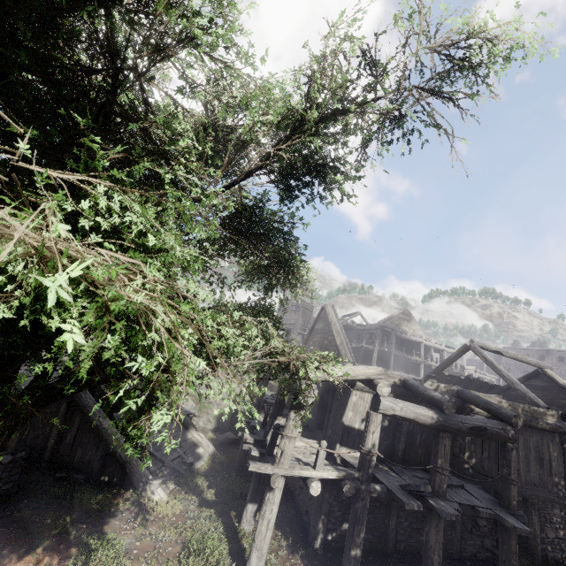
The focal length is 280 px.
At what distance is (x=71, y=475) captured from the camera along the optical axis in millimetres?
10500

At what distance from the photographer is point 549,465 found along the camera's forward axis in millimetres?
11102

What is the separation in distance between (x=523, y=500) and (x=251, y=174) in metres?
15.2

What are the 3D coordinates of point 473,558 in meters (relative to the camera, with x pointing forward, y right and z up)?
(9.72, 6.54, -9.46)

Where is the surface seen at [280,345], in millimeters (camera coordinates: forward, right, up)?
(6176, -48, -1361)

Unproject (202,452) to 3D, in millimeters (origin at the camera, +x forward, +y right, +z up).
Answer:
(14453, -4088, -8649)

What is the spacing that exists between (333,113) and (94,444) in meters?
14.0

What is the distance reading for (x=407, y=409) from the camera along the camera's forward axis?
842cm

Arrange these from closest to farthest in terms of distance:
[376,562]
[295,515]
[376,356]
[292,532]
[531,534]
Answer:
[531,534] → [376,562] → [292,532] → [295,515] → [376,356]

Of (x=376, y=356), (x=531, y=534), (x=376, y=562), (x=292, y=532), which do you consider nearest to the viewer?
(x=531, y=534)

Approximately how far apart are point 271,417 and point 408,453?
5.14 meters

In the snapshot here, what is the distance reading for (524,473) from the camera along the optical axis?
1084 centimetres

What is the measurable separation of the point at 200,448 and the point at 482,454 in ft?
41.2

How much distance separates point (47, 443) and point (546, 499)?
19.6 meters

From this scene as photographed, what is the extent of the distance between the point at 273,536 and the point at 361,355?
2468cm

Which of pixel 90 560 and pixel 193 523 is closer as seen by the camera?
pixel 90 560

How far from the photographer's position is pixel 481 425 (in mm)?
8656

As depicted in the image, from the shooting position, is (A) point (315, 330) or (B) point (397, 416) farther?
(A) point (315, 330)

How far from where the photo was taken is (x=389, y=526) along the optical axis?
9461 millimetres

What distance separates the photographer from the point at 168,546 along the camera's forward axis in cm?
796

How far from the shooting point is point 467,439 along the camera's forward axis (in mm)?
10766

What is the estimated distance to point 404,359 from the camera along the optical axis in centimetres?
3466
